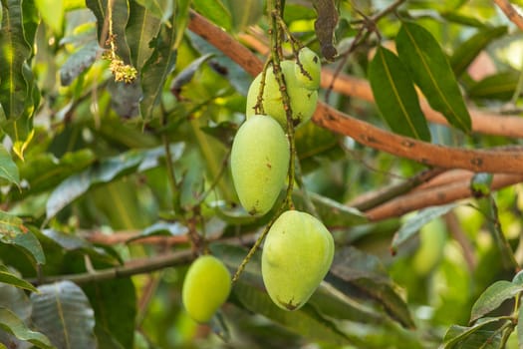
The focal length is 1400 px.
**How much is the width of the small green mango at (296, 258)? Use a full sentence.**
Edge to edge, the small green mango at (296, 258) spans 5.8 cm.

**How wide is the green mango at (259, 163) where the fingers would close on it? Use a full sentence.**
To fit around the green mango at (259, 163), the fingers should spread 4.8 cm.

**Estimate the actual length of the green mango at (259, 163). Use a full sentence.**
Judging from the image, the green mango at (259, 163) is about 8.4 cm long.

**Find the true width of the narrow green leaf at (432, 73). Use a full sentence.**
A grasp on the narrow green leaf at (432, 73) requires a jaw opening of about 4.4 cm.

**Of the two, the narrow green leaf at (432, 73) and the small green mango at (296, 258), which is closest to the camera? Use a full sentence.**
Of the narrow green leaf at (432, 73) and the small green mango at (296, 258), the lower depth value goes to the small green mango.

**Based on this photo, what's the distance between the green mango at (259, 163) and the narrow green leaf at (432, 73)? Use a full sentence.**
The segment joining the green mango at (259, 163) and the narrow green leaf at (432, 73) has a length of 49.8 cm.

**Give an estimate of the overall length of the narrow green leaf at (432, 73). Use a full sentence.**
At its longest, the narrow green leaf at (432, 73) measures roughly 14.4 cm.

